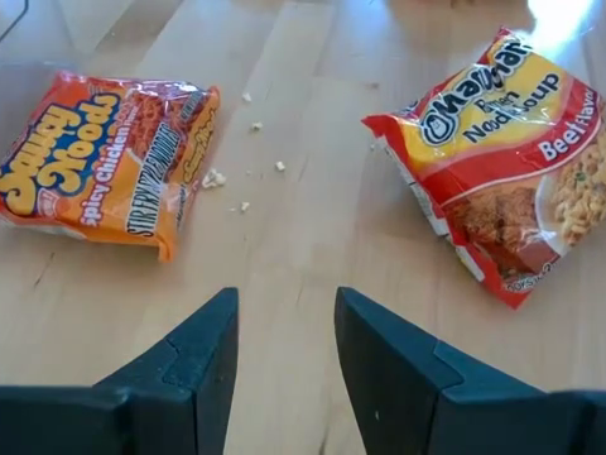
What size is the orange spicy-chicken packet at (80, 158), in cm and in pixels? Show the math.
Physical size ≈ 10.3 cm
Endpoints: (12, 149), (201, 175)
Apparent size = √((201 − 12)² + (175 − 149)²) = 191 px
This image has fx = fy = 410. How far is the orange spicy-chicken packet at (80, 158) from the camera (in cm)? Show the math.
Depth = focal length × physical size / apparent size = 410 × 10.3 / 191 = 22.1 cm
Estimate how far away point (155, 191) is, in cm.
20.9
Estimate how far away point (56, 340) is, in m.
0.204
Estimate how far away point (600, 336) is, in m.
0.188
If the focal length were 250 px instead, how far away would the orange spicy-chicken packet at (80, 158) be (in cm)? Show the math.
Depth = focal length × physical size / apparent size = 250 × 10.3 / 191 = 13.5 cm
